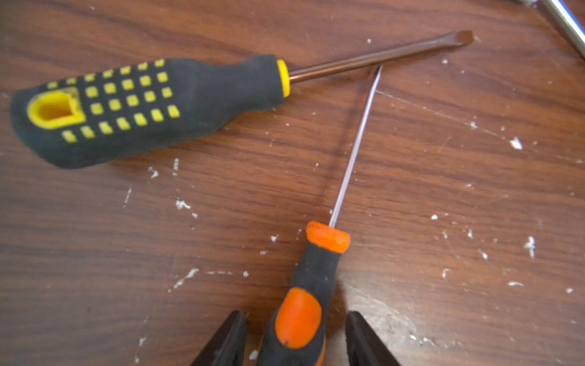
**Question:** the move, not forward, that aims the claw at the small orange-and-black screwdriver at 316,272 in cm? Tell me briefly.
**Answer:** The move is 0.9 centimetres right and 2.5 centimetres up.

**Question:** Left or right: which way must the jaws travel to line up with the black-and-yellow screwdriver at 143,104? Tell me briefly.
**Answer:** Hmm, left.

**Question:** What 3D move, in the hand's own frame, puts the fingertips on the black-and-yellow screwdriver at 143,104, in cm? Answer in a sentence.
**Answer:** It's 5.1 centimetres left, 8.3 centimetres up and 1.3 centimetres forward in the gripper's frame.

